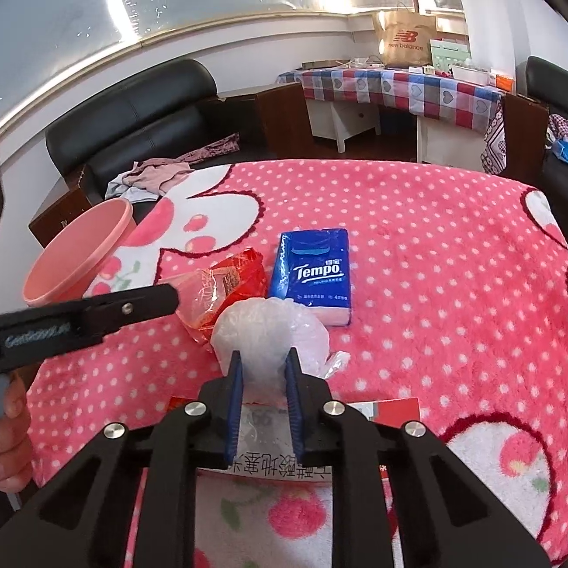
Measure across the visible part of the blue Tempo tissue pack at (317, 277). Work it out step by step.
Physical size: about 5.2 cm
Edge pixels: (271, 277), (349, 277)
Size in the image = 349 - 271 = 78 px
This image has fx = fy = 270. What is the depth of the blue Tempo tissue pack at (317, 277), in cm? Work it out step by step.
Depth = focal length * physical size / size in the image = 270 * 5.2 / 78 = 18.0 cm
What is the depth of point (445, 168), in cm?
23.8
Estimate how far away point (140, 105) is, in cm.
86.9
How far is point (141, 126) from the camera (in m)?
0.911
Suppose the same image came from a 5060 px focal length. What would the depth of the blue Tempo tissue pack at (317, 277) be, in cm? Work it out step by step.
Depth = focal length * physical size / size in the image = 5060 * 5.2 / 78 = 337.3 cm
